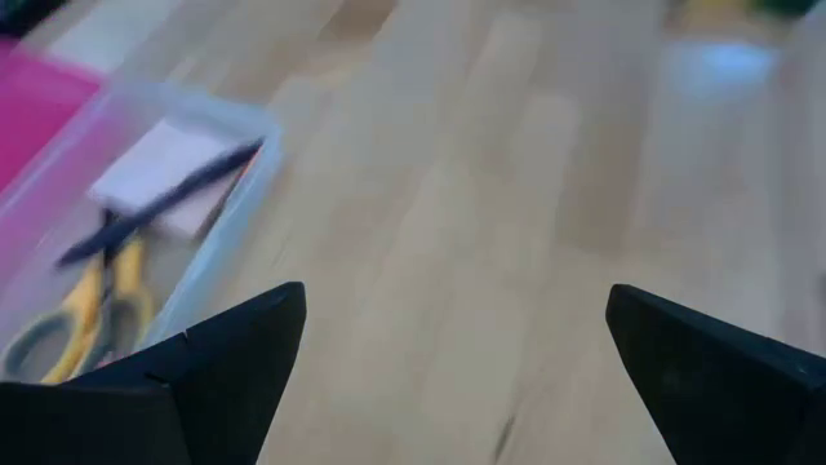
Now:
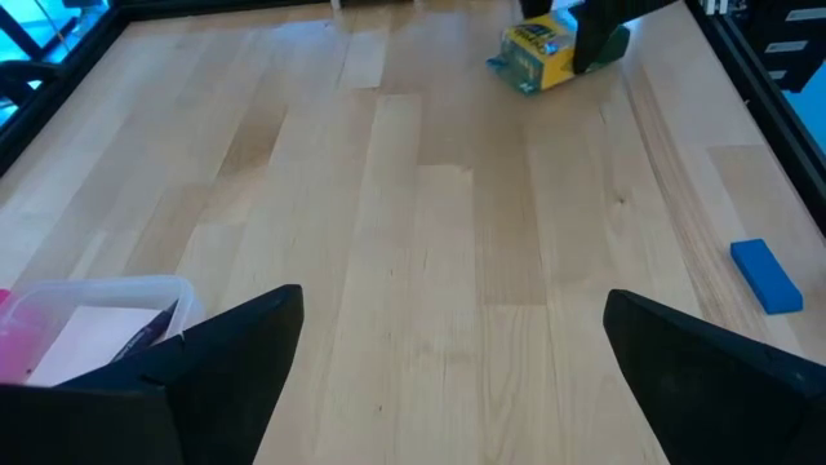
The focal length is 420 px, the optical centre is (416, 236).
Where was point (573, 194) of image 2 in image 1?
[677, 171]
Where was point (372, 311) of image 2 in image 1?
[443, 211]
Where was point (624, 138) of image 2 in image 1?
[750, 134]
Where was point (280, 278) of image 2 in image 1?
[362, 150]
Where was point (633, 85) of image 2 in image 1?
[782, 82]
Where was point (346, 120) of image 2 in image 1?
[467, 19]
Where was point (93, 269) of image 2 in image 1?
[185, 81]
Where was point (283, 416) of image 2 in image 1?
[334, 275]
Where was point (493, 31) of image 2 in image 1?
out of view
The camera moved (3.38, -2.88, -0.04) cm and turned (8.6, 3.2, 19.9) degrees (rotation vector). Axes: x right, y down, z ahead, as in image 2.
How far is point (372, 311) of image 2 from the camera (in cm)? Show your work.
Match in image 1: (443, 211)
Lens distortion: small
Without the rotation = (443, 211) rotated by (-8.6, -3.2, -19.9) degrees = (421, 269)
Parallax in x = 421 - 372 = 49 px
Pixels from centre = 421 - 416 = 5 px
Depth = (focal length × move right - pixels from centre × move ahead) / parallax = (420 × 3.38 - 5 × (-0.04)) / 49 = (1419.6 - (-0.2)) / 49 = 1419.8 / 49 = 29.0 cm
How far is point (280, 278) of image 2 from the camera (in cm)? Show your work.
Match in image 1: (362, 150)
Lens distortion: small
Without the rotation = (362, 150) rotated by (-8.6, -3.2, -19.9) degrees = (324, 240)
Parallax in x = 324 - 280 = 44 px
Pixels from centre = 324 - 416 = -92 px
Depth = (focal length × move right - pixels from centre × move ahead) / parallax = (420 × 3.38 - (-92) × (-0.04)) / 44 = (1419.6 - 3.68) / 44 = 1415.92 / 44 = 32.2 cm
